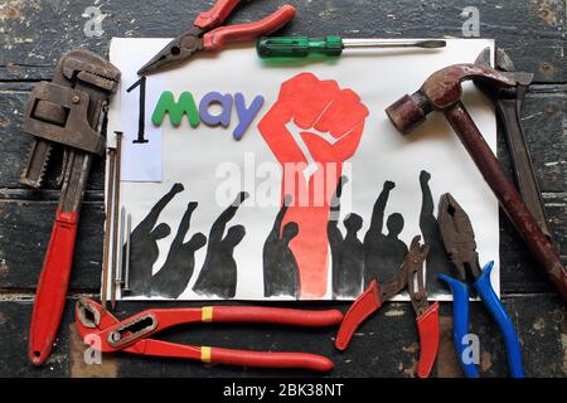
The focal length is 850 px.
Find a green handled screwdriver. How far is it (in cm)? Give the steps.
Location: (329, 44)
Endpoints: (256, 47), (445, 42)
Span in the image = √((445 - 256)² + (47 - 42)²) = 189 px
Real span ≈ 19.6 cm
Depth = focal length · real span / span in the image = 850 · 19.6 / 189 = 88.1 cm
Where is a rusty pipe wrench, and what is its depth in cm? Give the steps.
Location: (78, 139)
Endpoints: (40, 363), (78, 51)
Span in the image = √((78 - 40)² + (363 - 51)²) = 314 px
Real span ≈ 32.4 cm
Depth = focal length · real span / span in the image = 850 · 32.4 / 314 = 87.7 cm
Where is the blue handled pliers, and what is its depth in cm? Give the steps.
Location: (479, 282)
Endpoints: (444, 194), (513, 377)
Span in the image = √((513 - 444)² + (377 - 194)²) = 196 px
Real span ≈ 19.8 cm
Depth = focal length · real span / span in the image = 850 · 19.8 / 196 = 85.9 cm
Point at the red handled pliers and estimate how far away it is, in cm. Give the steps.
Location: (164, 319)
Endpoints: (76, 324), (335, 324)
Span in the image = 335 - 76 = 259 px
Real span ≈ 26.2 cm
Depth = focal length · real span / span in the image = 850 · 26.2 / 259 = 86.0 cm
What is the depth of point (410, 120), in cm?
86.9
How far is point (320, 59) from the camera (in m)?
0.899
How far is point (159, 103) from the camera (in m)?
0.896
